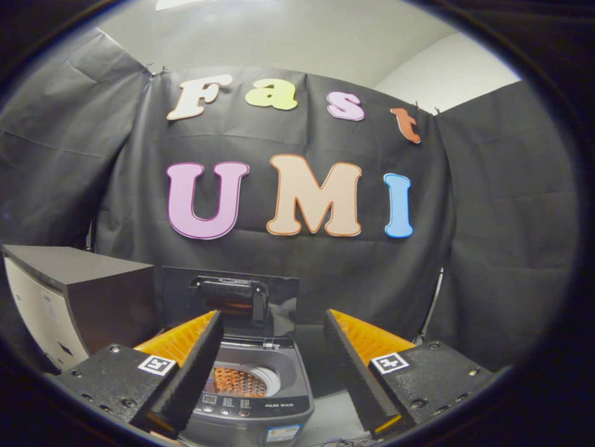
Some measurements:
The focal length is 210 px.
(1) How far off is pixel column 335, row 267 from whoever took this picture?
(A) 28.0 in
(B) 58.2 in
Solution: A
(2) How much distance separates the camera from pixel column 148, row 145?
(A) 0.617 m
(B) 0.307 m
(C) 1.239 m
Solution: A
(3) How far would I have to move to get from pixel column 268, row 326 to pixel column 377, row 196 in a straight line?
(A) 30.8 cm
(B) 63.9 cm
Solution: B
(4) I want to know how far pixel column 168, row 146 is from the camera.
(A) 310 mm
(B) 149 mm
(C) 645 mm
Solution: C
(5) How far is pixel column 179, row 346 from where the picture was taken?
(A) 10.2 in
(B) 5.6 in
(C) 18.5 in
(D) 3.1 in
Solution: D
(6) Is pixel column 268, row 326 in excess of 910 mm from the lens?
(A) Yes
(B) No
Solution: B
